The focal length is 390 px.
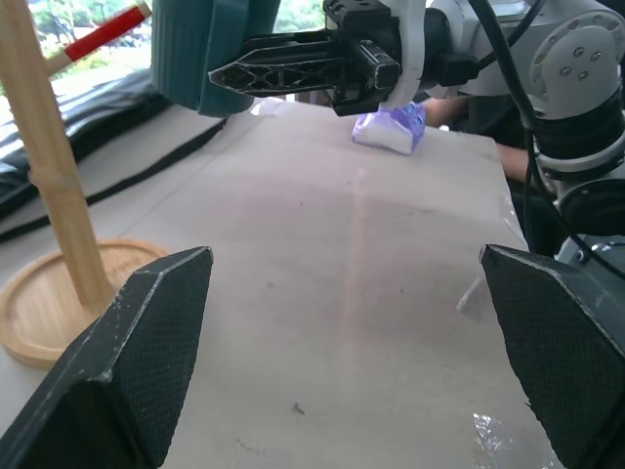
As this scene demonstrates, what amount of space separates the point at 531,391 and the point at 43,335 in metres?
0.278

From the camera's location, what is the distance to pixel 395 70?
0.629 ft

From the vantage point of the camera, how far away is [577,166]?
0.908 feet

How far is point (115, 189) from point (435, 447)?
0.398 meters

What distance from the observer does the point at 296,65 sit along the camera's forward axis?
200 mm

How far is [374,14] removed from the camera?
198mm

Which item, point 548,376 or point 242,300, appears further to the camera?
point 242,300

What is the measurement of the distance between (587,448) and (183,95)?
0.227m

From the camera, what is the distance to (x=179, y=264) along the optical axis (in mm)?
81

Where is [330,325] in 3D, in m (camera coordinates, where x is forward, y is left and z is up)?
(0.290, -0.013, -0.068)

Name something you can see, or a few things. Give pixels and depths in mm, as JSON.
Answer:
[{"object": "purple packet", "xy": [390, 127], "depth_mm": 540}]

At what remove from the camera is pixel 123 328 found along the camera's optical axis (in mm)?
62

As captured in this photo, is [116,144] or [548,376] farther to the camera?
[116,144]

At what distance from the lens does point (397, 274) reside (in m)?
0.347

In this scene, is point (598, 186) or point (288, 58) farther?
point (598, 186)

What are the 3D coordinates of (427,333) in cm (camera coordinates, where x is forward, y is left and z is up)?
(29.2, -8.7, -7.4)

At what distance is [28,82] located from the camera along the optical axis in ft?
0.616

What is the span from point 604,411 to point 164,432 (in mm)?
75
